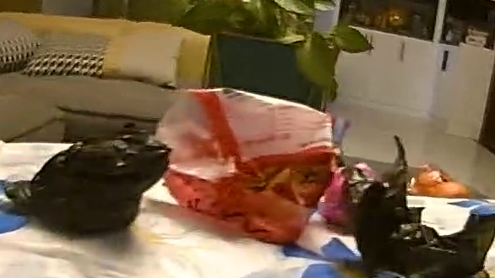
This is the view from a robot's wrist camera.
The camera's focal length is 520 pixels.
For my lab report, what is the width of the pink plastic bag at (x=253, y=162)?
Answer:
Roughly 13.5 centimetres.
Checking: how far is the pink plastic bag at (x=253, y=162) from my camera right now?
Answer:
Roughly 38.8 centimetres.
